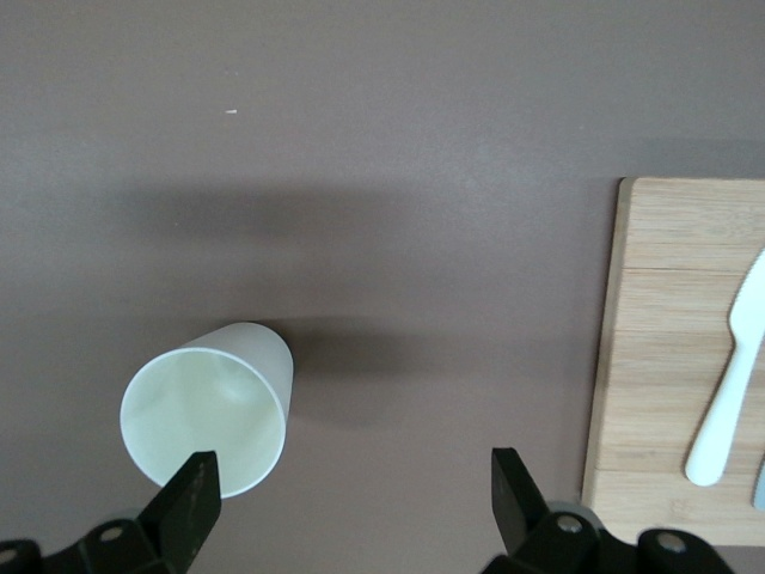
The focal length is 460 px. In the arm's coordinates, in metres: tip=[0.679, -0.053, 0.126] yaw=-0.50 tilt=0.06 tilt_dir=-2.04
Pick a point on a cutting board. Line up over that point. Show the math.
Cutting board: at (689, 236)
Spot straight below the gripper: (365, 348)
Error right in the image ~ 0.187 m
Error up in the image ~ 0.068 m
Image right, in the arm's axes = (cos(yaw), sin(yaw)) = (cos(-0.50), sin(-0.50)) = (0.878, -0.479)
Image up, in the arm's axes = (-sin(yaw), cos(yaw)) = (0.479, 0.878)
Move = error right * image right + error up * image up = 0.187 * (0.878, -0.479) + 0.068 * (0.479, 0.878) = (0.197, -0.030) m
Target = tip + move = (0.679, -0.053) + (0.197, -0.030) = (0.876, -0.083) m
Distance to move = sqrt(0.197**2 + (-0.030)**2) = 0.199 m
Already lined up (within 0.02 m)? 0.199 >= 0.02, so no
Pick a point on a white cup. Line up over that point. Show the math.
White cup: at (216, 394)
Spot straight below the gripper: (365, 348)
Error right in the image ~ -0.093 m
Error up in the image ~ -0.027 m
Image right, in the arm's axes = (cos(yaw), sin(yaw)) = (cos(-0.50), sin(-0.50)) = (0.878, -0.479)
Image up, in the arm's axes = (-sin(yaw), cos(yaw)) = (0.479, 0.878)
Move = error right * image right + error up * image up = -0.093 * (0.878, -0.479) + (-0.027) * (0.479, 0.878) = (-0.095, 0.021) m
Target = tip + move = (0.679, -0.053) + (-0.095, 0.021) = (0.584, -0.032) m
Distance to move = sqrt((-0.095)**2 + 0.021**2) = 0.097 m
Already lined up (within 0.02 m)? 0.097 >= 0.02, so no
